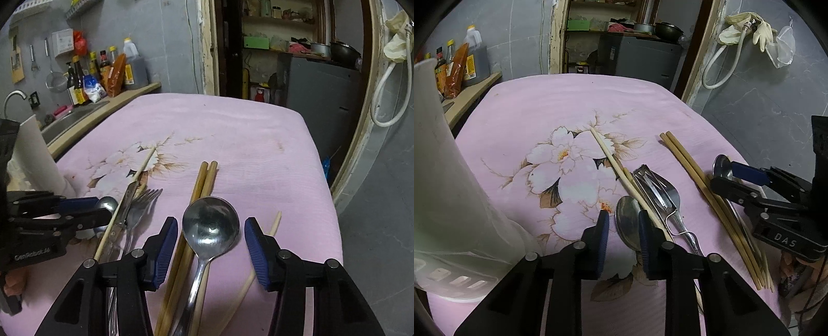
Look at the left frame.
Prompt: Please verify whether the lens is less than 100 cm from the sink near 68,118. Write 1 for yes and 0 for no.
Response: 1

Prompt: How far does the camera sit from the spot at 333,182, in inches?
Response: 30.9 in

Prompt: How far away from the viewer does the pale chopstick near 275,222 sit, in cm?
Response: 13.7 cm

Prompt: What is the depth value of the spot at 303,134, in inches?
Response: 10.5 in

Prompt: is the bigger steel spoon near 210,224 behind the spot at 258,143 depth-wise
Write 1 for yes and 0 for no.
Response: 0

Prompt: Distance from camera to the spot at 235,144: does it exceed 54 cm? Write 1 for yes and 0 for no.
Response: 0

